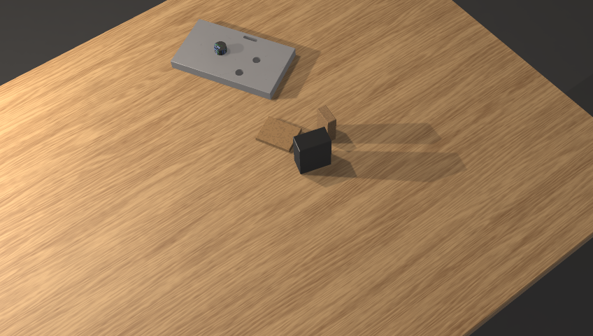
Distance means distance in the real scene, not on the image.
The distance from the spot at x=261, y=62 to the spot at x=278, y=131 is 138 mm.
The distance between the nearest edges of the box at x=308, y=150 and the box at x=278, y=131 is 15 mm.
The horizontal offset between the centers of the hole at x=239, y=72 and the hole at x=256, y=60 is 38 mm.
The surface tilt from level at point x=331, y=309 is 0°.
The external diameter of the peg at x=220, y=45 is 21 mm.
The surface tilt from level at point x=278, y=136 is 0°.
